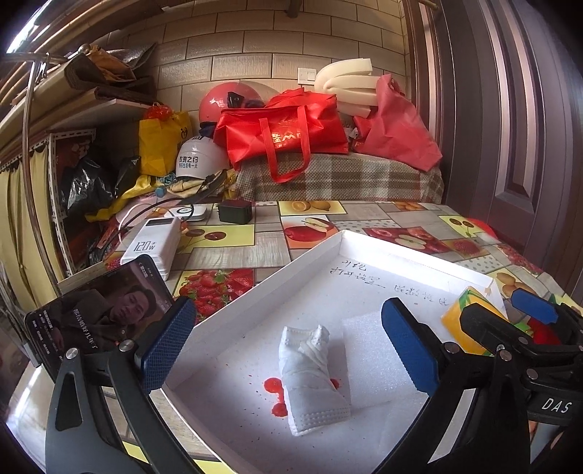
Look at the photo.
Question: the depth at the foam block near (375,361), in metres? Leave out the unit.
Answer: 0.164

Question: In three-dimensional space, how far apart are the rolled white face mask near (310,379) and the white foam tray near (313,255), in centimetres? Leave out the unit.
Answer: 16.7

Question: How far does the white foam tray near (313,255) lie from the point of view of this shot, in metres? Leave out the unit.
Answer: 0.274

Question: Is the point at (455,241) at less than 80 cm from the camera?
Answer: yes

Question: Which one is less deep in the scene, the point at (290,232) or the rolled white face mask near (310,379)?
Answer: rolled white face mask near (310,379)

